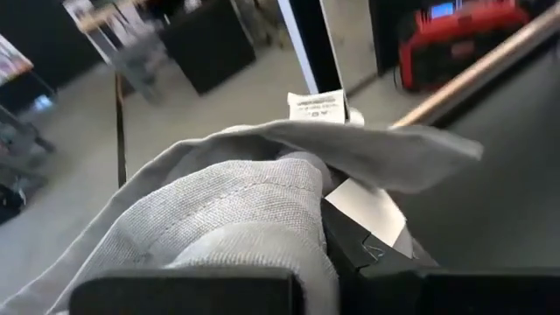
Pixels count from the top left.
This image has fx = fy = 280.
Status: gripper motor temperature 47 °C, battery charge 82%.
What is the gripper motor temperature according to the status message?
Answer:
The gripper motor temperature is 47 °C.
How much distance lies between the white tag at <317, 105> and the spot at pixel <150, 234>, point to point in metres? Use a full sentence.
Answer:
Going straight from the white tag at <317, 105> to the spot at pixel <150, 234> covers 0.093 m.
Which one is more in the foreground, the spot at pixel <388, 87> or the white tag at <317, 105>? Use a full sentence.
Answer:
Of the spot at pixel <388, 87> and the white tag at <317, 105>, nearest the camera position is the white tag at <317, 105>.
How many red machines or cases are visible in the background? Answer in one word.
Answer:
One
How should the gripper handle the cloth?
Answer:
Pinch a fold and lift gently
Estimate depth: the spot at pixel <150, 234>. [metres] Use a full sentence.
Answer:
The range from the camera to the spot at pixel <150, 234> is 0.085 m.
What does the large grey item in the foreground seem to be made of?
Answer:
Woven fabric
